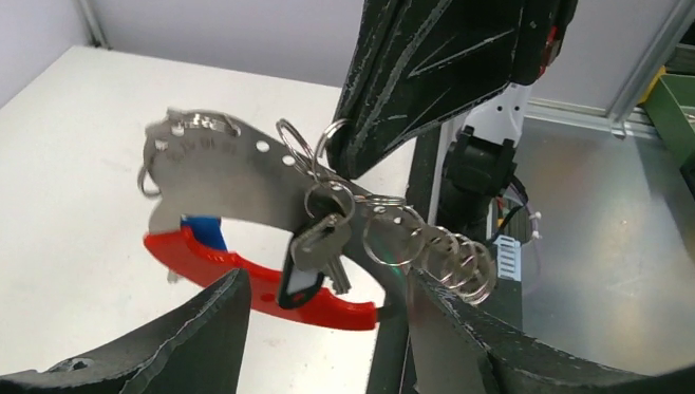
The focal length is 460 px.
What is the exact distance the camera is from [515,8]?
0.164 m

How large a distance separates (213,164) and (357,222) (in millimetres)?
55

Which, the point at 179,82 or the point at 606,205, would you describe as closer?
the point at 606,205

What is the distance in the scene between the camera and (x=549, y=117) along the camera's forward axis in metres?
0.811

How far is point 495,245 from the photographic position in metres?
0.617

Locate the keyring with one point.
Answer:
(241, 181)

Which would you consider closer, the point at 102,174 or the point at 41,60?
the point at 102,174

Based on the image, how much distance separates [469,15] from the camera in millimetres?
165

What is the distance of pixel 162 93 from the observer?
800 mm

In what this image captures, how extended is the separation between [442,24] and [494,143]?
394 millimetres

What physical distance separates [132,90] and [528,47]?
0.781m

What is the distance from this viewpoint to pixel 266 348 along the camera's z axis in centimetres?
50.2

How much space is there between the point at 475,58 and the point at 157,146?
12.0 cm

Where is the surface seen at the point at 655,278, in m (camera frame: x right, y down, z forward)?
(0.403, 0.107, 0.600)

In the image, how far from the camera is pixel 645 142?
0.781 m

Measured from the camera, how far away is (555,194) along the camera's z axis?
27.15 inches

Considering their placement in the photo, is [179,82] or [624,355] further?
[179,82]

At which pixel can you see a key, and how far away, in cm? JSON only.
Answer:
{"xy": [320, 247], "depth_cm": 16.4}

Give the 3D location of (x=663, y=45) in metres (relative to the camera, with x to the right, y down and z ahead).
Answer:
(0.478, -0.227, 0.712)
